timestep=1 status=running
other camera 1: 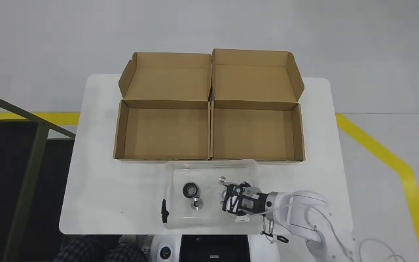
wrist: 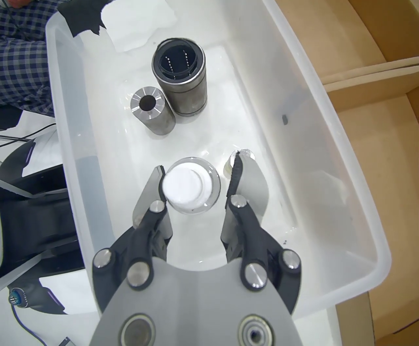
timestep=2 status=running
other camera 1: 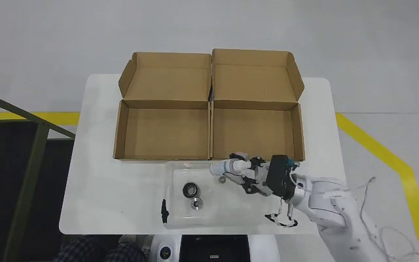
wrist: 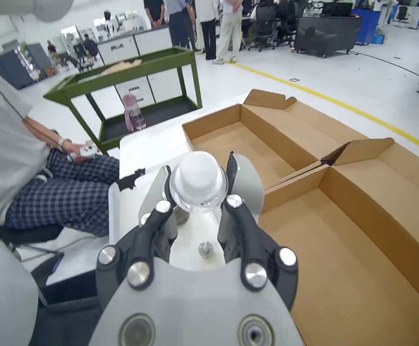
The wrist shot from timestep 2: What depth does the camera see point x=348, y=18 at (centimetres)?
Point x=348, y=18 has a depth from the camera of 247.0 centimetres.
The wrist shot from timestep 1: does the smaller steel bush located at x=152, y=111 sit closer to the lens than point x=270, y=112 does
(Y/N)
Y
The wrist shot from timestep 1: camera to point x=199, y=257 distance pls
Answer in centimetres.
From where the picture was taken, point x=199, y=257 is about 19.2 centimetres away.
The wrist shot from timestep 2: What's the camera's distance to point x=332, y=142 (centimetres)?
The estimated depth of point x=332, y=142 from the camera is 42.4 centimetres.
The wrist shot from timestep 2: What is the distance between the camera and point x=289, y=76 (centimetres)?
The z-distance from the camera to point x=289, y=76 is 235.3 centimetres.
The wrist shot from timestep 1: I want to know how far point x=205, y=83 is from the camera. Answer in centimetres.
From the lens, point x=205, y=83 is about 17.2 centimetres away.
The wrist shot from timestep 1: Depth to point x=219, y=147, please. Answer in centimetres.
From where the picture was taken, point x=219, y=147 is about 20.6 centimetres away.
